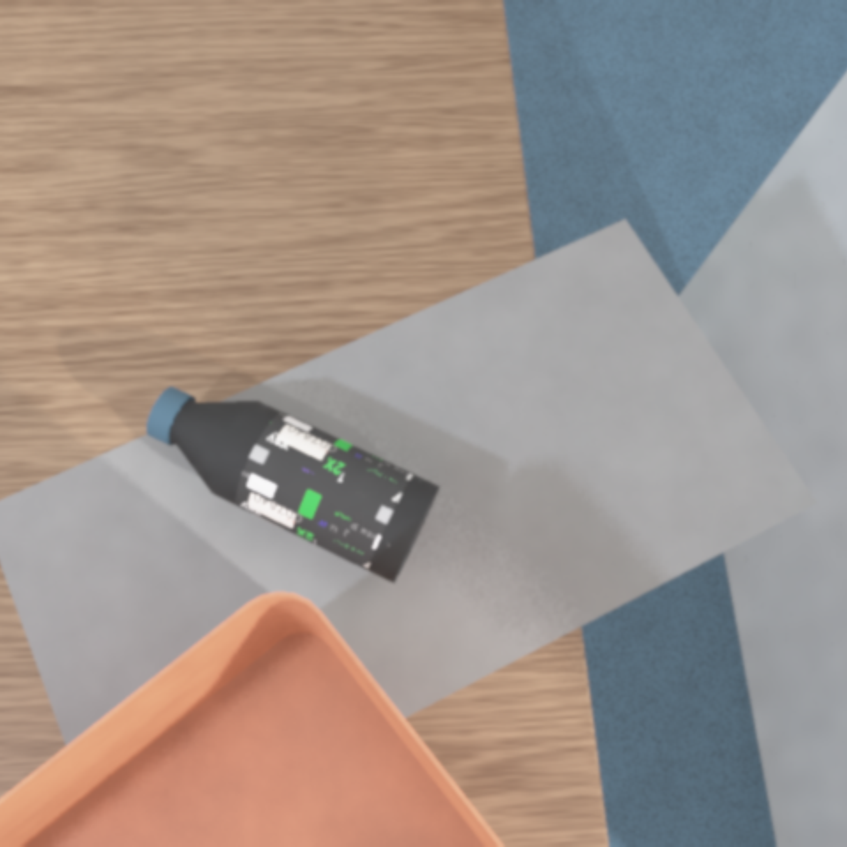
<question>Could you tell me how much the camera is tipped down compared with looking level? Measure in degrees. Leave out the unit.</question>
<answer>71</answer>
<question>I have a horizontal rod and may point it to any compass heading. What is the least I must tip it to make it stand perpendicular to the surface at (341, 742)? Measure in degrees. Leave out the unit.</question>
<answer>90</answer>
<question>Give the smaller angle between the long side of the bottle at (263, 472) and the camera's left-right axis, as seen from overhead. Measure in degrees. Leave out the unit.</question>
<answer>25</answer>
